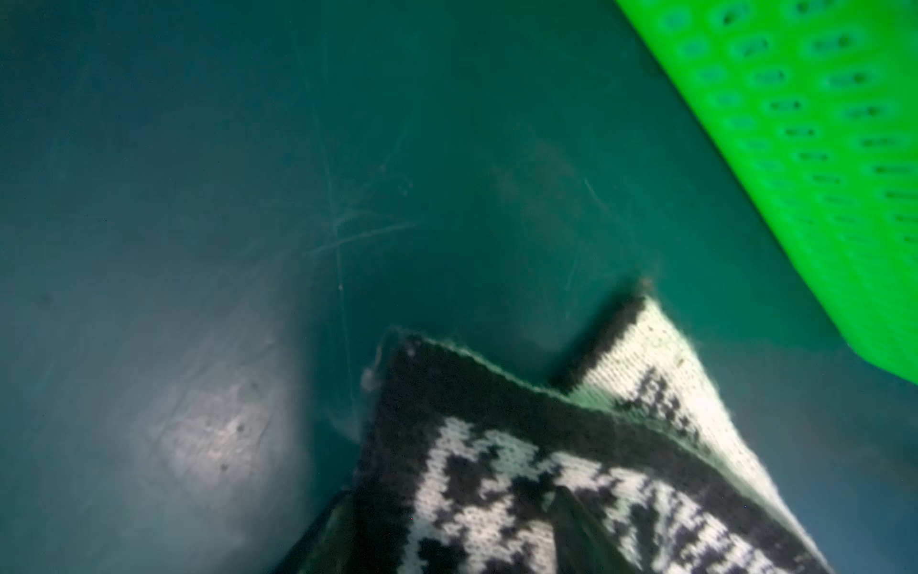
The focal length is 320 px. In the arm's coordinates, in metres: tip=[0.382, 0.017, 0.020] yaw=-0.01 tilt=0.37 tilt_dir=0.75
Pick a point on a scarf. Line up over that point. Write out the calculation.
Scarf: pixel (496, 472)
Going straight down, the gripper lands at: (455, 482)
Error right in the image ≈ 0.010 m
Error up in the image ≈ 0.007 m
Image right, in the arm's axes = (cos(yaw), sin(yaw)) = (cos(-0.01), sin(-0.01)) = (1.000, -0.010)
Image up, in the arm's axes = (-sin(yaw), cos(yaw)) = (0.010, 1.000)
Move = error right × image right + error up × image up = 0.010 × (1.000, -0.010) + 0.007 × (0.010, 1.000) = (0.010, 0.007) m
Goal = tip + move = (0.382, 0.017) + (0.010, 0.007) = (0.392, 0.024) m
Distance to move = √(0.010² + 0.007²) = 0.012 m
Lined up already (within 0.02 m)? 0.012 < 0.02, so yes
